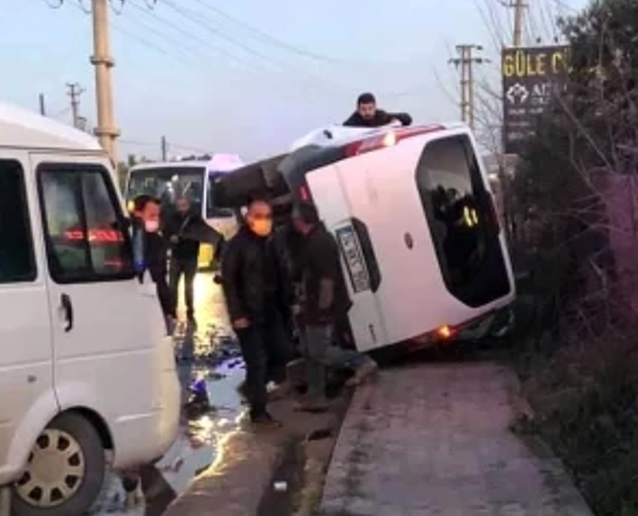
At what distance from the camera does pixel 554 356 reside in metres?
11.9

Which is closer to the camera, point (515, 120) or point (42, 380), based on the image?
point (42, 380)

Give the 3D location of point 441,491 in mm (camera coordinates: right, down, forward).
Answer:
(725, 1371, 7903)

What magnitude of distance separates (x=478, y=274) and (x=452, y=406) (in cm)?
252

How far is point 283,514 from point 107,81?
109ft

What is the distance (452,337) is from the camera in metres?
13.4

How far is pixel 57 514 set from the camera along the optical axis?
7645mm

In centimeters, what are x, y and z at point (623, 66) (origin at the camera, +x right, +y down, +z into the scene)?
(288, -181, 1227)

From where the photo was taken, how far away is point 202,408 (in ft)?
38.8

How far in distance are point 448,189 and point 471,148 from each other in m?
0.62

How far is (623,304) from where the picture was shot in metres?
8.84

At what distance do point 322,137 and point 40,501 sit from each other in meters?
6.91

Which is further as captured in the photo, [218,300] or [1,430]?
[218,300]

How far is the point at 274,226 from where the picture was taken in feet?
42.1

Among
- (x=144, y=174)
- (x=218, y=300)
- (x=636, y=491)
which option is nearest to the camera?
(x=636, y=491)

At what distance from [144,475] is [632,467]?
343 centimetres

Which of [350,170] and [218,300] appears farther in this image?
[218,300]

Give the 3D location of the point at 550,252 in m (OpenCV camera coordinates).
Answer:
(2.31, -0.06, 13.15)

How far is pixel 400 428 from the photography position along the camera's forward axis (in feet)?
32.9

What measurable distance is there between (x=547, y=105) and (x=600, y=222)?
2.99 meters

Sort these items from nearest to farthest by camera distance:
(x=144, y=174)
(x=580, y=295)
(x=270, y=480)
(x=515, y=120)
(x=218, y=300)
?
(x=270, y=480)
(x=580, y=295)
(x=515, y=120)
(x=218, y=300)
(x=144, y=174)

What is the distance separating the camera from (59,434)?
760cm

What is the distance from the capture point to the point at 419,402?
11.3 metres
